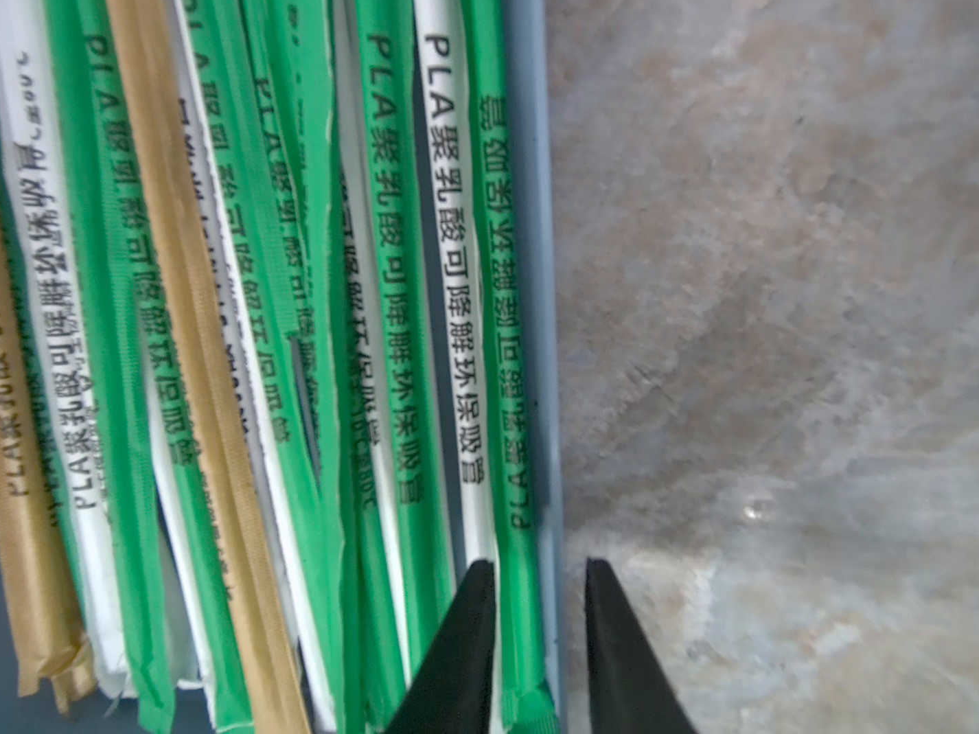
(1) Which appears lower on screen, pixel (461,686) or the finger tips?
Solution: Pixel (461,686).
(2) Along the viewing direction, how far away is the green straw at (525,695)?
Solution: 0.118m.
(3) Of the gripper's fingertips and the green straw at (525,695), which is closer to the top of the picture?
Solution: The gripper's fingertips.
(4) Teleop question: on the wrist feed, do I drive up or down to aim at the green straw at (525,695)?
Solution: Down.
